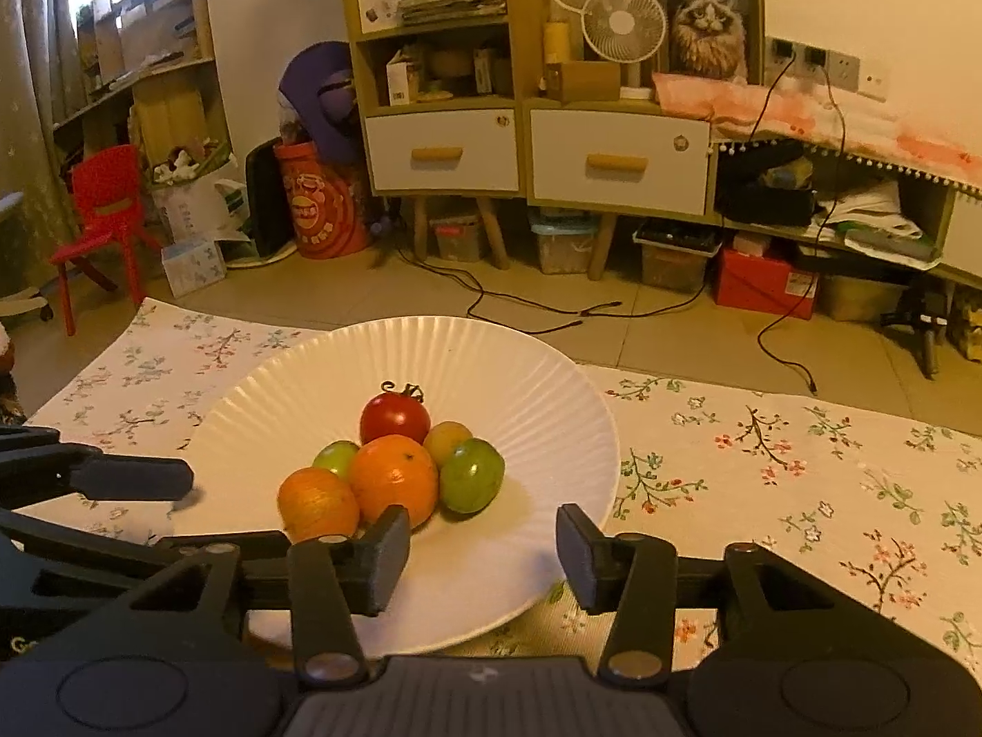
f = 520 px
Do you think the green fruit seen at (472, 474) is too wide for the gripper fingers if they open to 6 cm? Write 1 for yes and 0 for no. 0
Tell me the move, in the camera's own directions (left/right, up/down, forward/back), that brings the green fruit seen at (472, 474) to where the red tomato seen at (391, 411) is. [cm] 4.0 left, 2.6 up, 2.9 forward
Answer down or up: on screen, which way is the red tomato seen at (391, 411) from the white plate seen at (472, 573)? up
